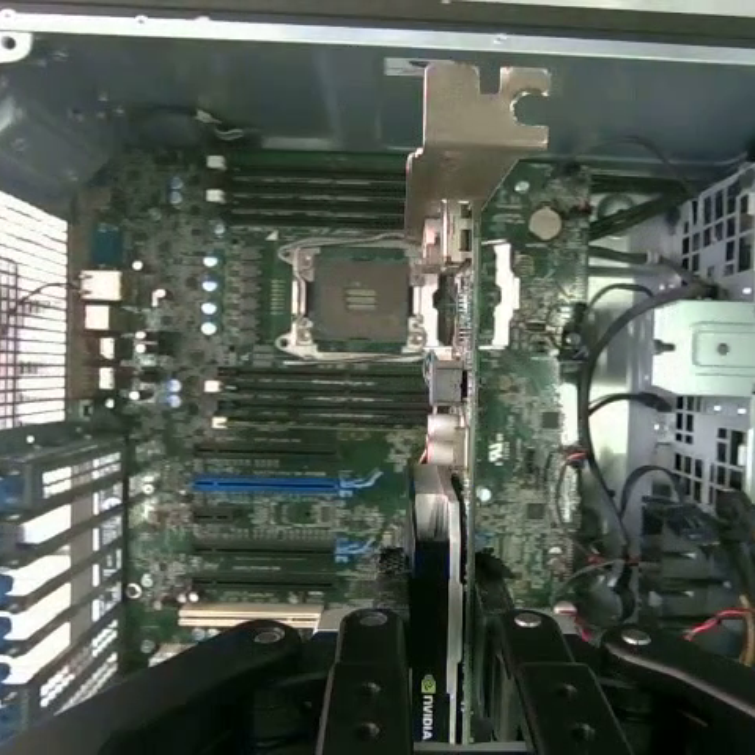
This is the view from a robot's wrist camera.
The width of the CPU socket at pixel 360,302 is 8.6 cm.
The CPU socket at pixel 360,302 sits 38.5 cm from the camera.
